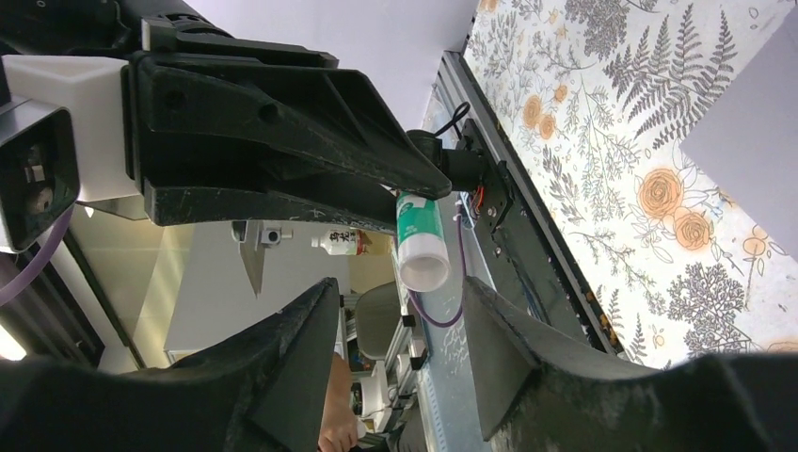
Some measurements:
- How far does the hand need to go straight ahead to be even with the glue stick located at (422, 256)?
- Approximately 0.6 cm
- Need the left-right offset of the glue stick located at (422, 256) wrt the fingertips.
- 0.8 cm to the right
